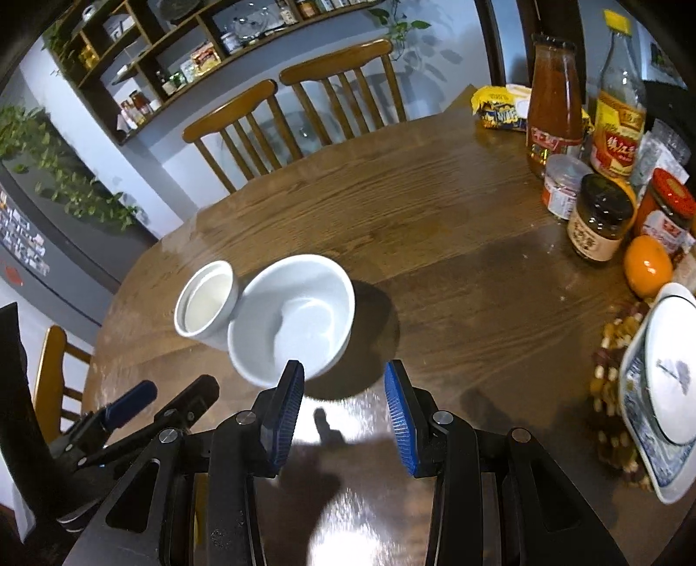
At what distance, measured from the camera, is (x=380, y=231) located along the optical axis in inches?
10.95

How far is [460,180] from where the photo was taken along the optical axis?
279 millimetres

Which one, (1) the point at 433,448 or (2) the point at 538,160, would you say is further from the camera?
(2) the point at 538,160

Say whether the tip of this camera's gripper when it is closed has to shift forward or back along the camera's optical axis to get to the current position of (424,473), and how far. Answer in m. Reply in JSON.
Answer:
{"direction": "back", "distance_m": 0.062}

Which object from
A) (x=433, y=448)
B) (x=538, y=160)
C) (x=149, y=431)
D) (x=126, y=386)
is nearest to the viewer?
(x=433, y=448)

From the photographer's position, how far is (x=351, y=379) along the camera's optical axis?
208 mm

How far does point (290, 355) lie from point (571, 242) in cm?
29.0

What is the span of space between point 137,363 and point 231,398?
233mm

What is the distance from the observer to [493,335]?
185 millimetres

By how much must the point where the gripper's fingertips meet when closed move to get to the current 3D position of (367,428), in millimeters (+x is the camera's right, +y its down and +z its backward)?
(15, 59, -54)

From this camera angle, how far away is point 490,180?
0.264 meters

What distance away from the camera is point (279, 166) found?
3.245 feet

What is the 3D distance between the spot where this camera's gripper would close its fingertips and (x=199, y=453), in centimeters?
8.0

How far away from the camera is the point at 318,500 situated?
16.3 cm

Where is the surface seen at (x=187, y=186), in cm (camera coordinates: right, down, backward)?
(-84.7, -59.7, -116.5)

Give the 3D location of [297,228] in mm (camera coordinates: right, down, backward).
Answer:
(-61, -89, -329)

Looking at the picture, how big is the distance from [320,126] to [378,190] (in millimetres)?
765

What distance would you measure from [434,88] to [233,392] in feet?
4.422

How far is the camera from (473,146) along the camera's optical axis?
0.306m

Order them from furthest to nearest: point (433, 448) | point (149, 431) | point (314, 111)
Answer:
point (314, 111)
point (149, 431)
point (433, 448)

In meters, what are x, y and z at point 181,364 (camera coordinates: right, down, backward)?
(-0.206, 0.082, -0.284)

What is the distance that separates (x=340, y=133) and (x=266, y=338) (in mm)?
1017

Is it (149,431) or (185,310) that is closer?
(149,431)

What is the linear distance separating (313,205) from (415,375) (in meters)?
0.255

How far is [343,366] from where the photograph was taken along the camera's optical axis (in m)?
0.216

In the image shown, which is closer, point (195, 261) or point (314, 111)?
point (195, 261)

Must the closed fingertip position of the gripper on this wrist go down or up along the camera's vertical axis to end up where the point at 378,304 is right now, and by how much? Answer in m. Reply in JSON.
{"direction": "up", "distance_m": 0.032}
